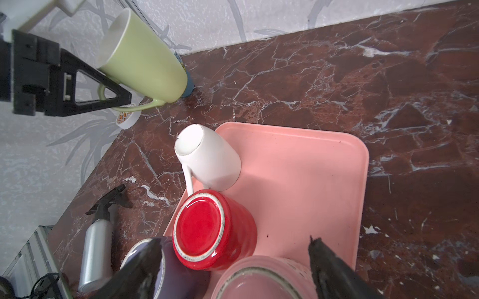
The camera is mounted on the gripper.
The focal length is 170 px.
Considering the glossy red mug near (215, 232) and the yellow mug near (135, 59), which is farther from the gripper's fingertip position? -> The yellow mug
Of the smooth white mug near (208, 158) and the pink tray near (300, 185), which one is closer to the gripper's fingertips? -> The smooth white mug
